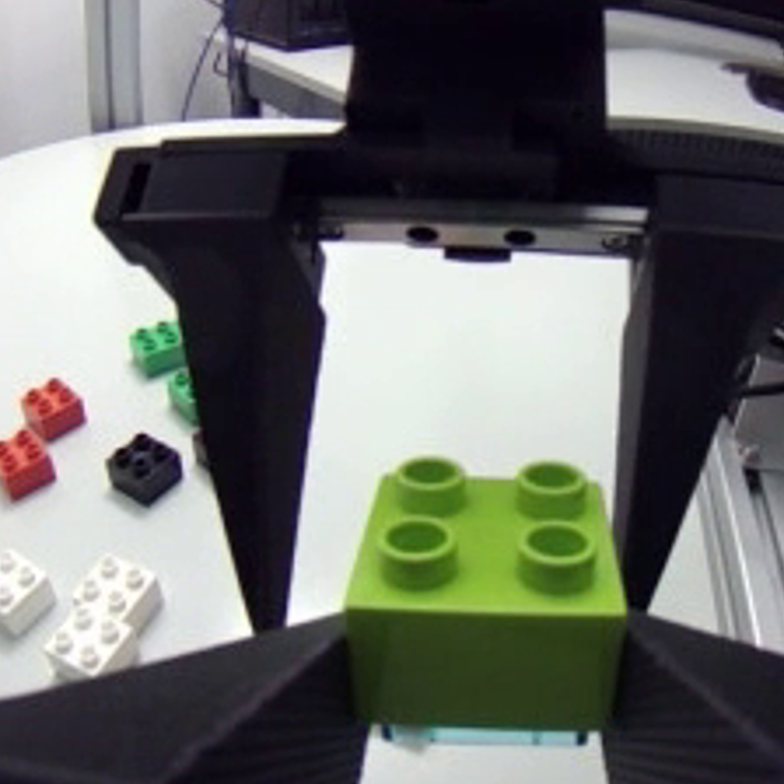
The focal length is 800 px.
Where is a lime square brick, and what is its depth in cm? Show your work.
Pixel: (488, 582)
Edge pixels: (348, 590), (625, 599)
Span in pixels = √((625 - 348)² + (599 - 590)²) = 277 px
Actual span ≈ 3.2 cm
Depth = focal length · actual span / span in pixels = 800 · 3.2 / 277 = 9.2 cm
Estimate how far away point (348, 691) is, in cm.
9.1
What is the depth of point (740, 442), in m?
0.44
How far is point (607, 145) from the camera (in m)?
0.15
